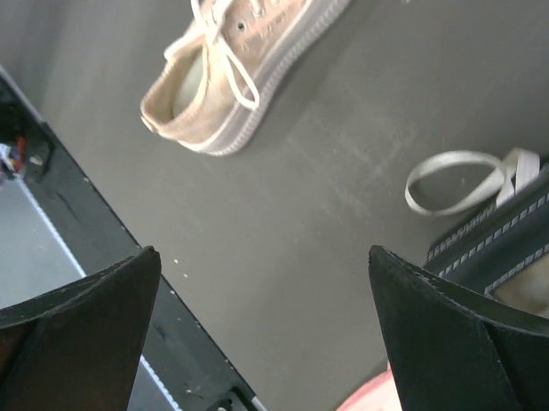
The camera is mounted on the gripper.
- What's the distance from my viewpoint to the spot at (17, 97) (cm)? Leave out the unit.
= 53.4
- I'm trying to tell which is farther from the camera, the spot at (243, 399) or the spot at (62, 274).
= spot at (62, 274)
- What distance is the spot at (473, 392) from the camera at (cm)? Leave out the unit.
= 7.5
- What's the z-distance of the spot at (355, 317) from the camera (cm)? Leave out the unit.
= 30.9
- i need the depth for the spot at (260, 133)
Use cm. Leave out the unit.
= 33.2
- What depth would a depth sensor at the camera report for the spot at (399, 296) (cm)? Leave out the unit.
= 11.7
